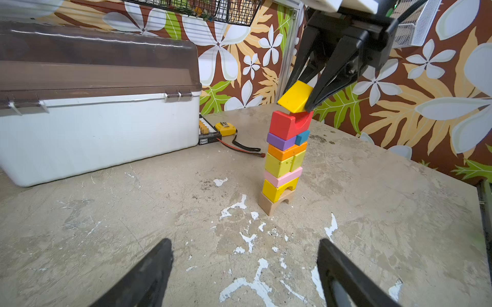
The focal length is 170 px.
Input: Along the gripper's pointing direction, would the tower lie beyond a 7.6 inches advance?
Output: no
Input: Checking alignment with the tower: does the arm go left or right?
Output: right
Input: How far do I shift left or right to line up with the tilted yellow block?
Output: 2.6 inches right
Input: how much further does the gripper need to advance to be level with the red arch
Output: 5.8 inches
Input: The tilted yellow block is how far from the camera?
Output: 8.7 inches
